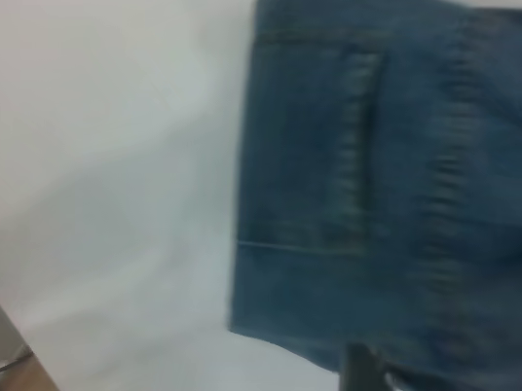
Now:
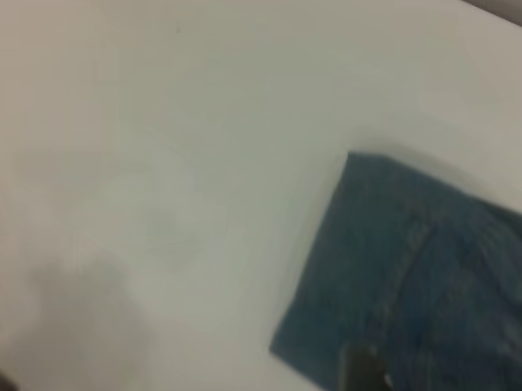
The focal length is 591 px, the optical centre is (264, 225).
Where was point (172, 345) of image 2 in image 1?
[174, 279]
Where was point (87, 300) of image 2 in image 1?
[76, 190]
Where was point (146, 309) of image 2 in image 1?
[148, 220]
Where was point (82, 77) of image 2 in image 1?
out of view
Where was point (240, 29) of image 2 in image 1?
out of view
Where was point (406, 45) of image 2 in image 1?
out of view
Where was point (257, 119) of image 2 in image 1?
out of view
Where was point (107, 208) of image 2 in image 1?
[117, 63]
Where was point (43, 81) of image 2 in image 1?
out of view
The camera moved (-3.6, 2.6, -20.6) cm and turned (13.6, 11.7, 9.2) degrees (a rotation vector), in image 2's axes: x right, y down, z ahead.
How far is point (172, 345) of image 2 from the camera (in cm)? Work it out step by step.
In image 1: (174, 279)
Lens distortion: small
Corrected for the turn = (174, 279) rotated by (-13.6, -11.7, -9.2) degrees = (59, 460)
Disparity in y = 460 − 345 = 115 px
Pixels from centre = 460 − 225 = 235 px
Depth = (focal length × move down − pixels from centre × move ahead) ÷ disparity = (591 × 2.6 − 235 × (-20.6)) ÷ 115 = (1536.6 − (-4841)) ÷ 115 = 6377.6 ÷ 115 = 55.5 cm
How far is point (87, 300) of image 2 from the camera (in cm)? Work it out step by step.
In image 1: (76, 190)
Lens distortion: small
Corrected for the turn = (76, 190) rotated by (-13.6, -11.7, -9.2) degrees = (-66, 380)
Disparity in x = -66 − 87 = -153 px
Pixels from centre = -66 − 264 = -330 px
Depth = (focal length × move right − pixels from centre × move ahead) ÷ disparity = (591 × (-3.6) − (-330) × (-20.6)) ÷ (-153) = (-2127.6 − 6798) ÷ (-153) = -8925.6 ÷ (-153) = 58.3 cm
